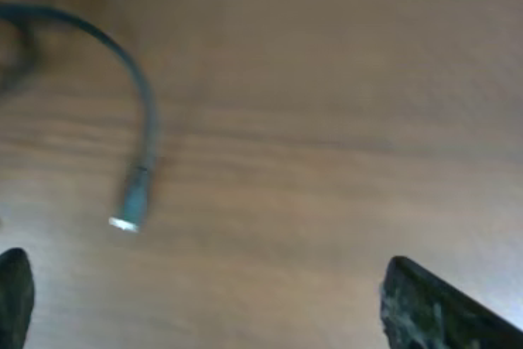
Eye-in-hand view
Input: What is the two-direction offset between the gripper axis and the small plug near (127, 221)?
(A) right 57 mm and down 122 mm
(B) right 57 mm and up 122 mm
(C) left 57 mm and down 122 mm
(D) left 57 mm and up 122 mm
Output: (C) left 57 mm and down 122 mm
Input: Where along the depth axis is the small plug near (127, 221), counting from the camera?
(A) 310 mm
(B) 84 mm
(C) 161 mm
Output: (A) 310 mm
